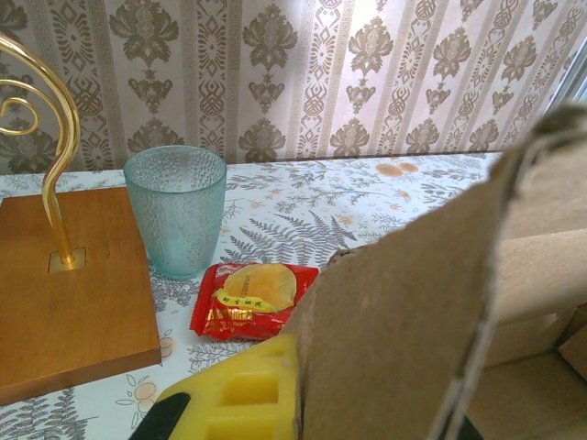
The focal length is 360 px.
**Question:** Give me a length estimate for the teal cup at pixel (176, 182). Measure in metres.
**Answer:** 0.113 m

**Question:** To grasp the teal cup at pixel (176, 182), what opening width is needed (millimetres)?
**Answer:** 65 mm

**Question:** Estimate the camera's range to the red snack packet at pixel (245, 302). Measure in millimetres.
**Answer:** 268 mm

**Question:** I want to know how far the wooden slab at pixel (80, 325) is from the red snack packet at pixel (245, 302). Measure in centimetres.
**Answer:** 11.4 cm

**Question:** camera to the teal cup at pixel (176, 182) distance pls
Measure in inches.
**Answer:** 12.3 in

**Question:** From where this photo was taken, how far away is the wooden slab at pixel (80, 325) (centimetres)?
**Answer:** 24.4 cm

